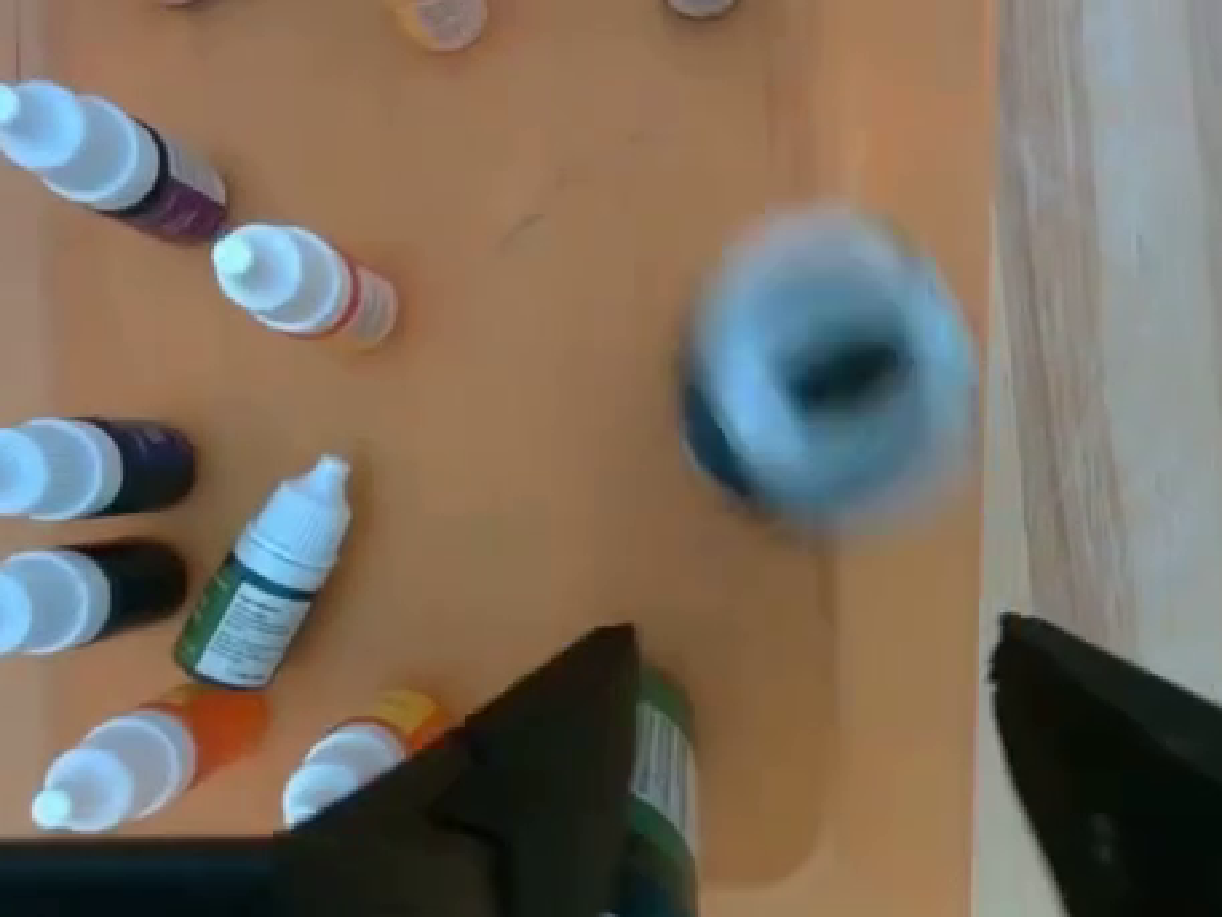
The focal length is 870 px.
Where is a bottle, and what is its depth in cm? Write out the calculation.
Pixel: (100, 159)
Edges: (79, 201), (123, 113)
Apparent span = √((123 − 79)² + (201 − 113)²) = 98 px
Physical span ≈ 1.6 cm
Depth = focal length × physical span / apparent span = 870 × 1.6 / 98 = 14.2 cm
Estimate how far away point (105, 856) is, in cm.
3.5
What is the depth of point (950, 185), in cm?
18.5
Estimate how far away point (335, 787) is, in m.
0.142
